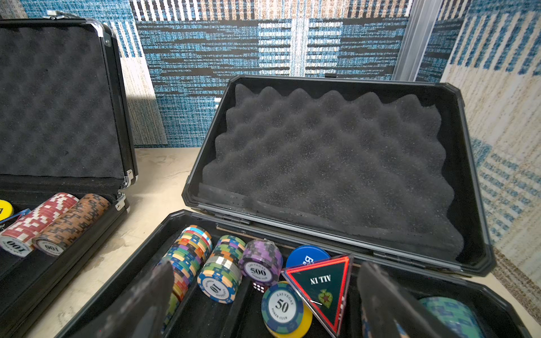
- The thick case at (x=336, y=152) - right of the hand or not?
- Yes.
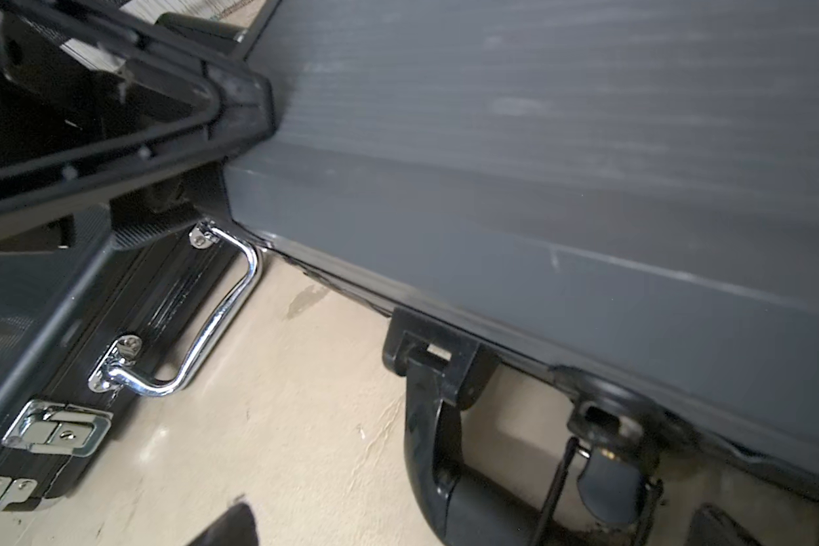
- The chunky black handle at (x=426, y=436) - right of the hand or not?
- No.
